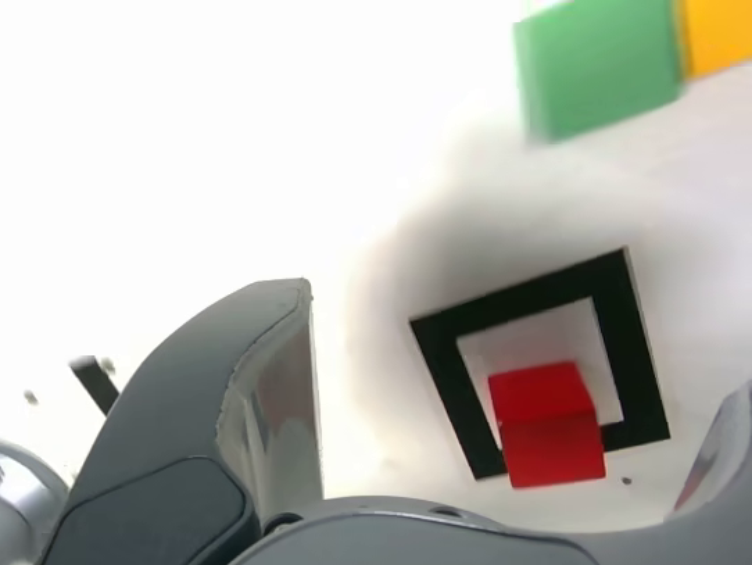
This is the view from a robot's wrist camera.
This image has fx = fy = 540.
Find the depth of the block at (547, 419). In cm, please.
22.7 cm.
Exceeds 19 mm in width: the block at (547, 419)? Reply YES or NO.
YES.
